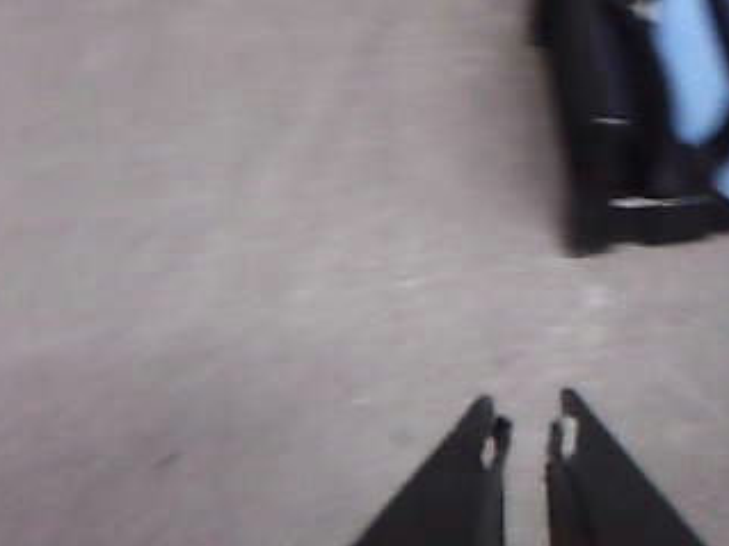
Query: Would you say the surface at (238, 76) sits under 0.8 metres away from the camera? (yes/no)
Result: Yes.
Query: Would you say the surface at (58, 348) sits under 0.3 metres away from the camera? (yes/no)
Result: No.
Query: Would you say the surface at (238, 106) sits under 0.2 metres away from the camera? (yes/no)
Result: No.
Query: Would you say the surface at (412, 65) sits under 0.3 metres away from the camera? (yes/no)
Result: No.
